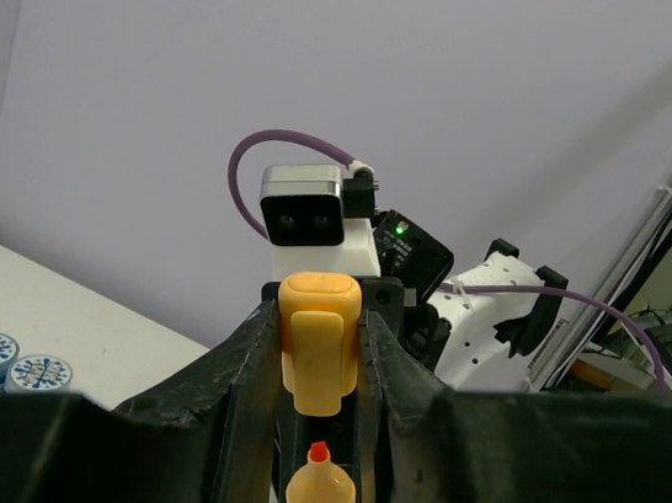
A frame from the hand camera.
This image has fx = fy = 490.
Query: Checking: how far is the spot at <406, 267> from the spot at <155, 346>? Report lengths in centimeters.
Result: The distance is about 57.4 cm.
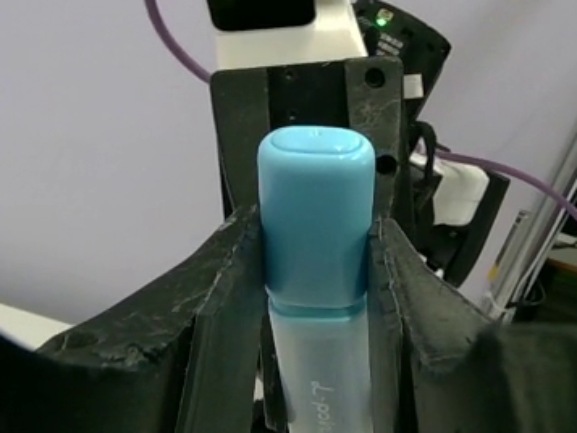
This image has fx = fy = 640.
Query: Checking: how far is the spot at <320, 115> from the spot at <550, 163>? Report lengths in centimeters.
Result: The distance is about 56.8 cm.
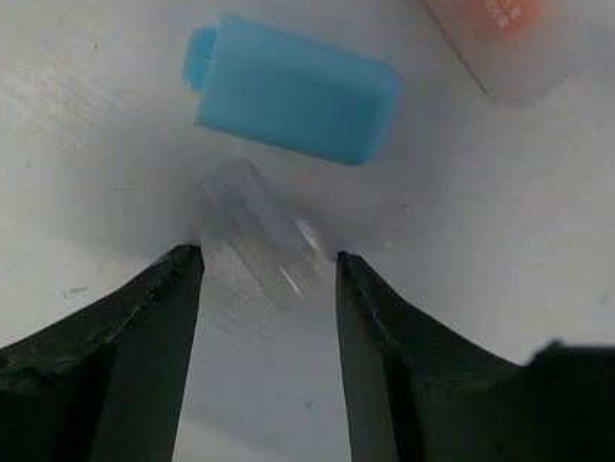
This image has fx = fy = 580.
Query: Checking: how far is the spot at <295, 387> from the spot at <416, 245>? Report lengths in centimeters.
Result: The distance is about 5.9 cm.
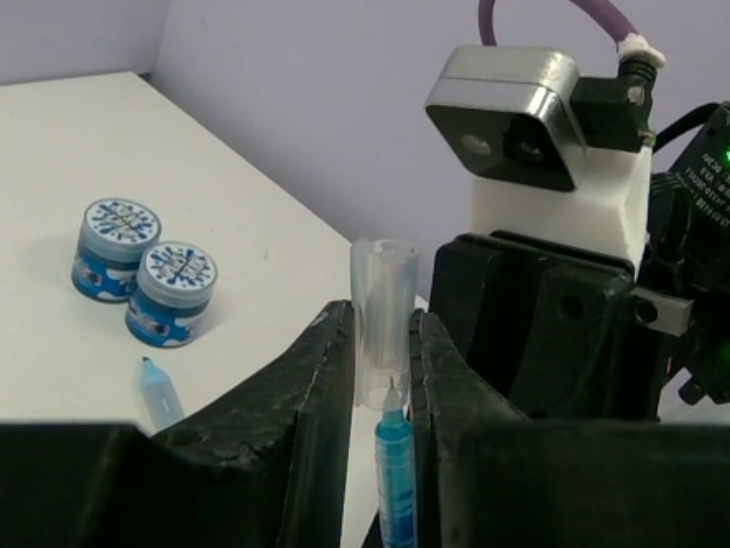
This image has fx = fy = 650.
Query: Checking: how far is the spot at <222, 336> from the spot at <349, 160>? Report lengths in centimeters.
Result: The distance is about 31.4 cm.
